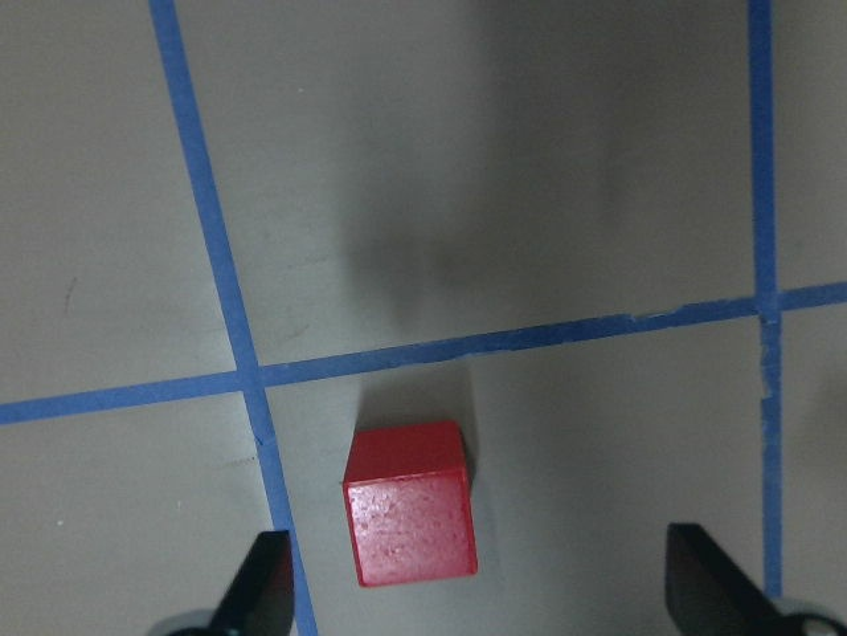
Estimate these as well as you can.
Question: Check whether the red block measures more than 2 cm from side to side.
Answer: Yes.

